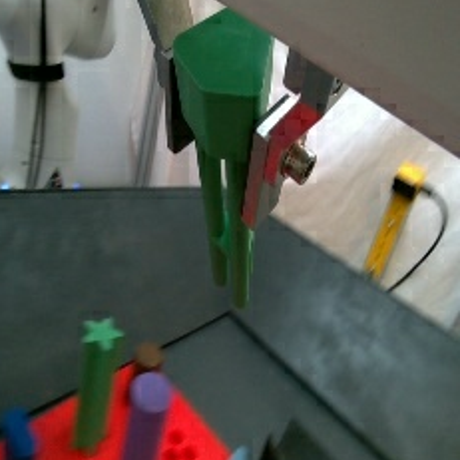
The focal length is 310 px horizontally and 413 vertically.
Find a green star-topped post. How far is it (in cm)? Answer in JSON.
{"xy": [102, 341], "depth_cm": 27.3}
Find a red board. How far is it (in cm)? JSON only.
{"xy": [192, 453], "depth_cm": 34.6}
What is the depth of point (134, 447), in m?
0.25
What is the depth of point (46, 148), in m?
0.57
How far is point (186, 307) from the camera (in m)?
0.58
